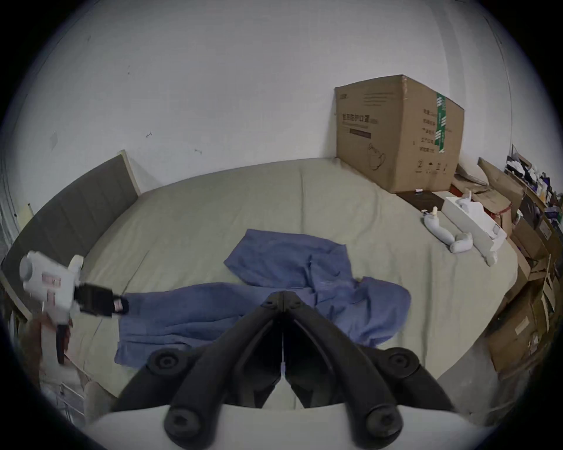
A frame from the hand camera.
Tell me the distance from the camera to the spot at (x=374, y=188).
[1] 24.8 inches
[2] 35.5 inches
1
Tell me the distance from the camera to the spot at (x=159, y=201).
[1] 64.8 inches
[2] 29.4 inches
2
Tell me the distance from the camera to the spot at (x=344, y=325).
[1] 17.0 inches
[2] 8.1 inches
2
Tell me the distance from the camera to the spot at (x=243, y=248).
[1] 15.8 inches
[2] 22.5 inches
1
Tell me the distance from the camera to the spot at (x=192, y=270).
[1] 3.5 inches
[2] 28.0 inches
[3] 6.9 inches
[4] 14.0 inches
4
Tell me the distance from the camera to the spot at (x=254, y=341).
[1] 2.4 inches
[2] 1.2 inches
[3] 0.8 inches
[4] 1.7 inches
1
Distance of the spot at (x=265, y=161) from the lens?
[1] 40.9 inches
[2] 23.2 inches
1
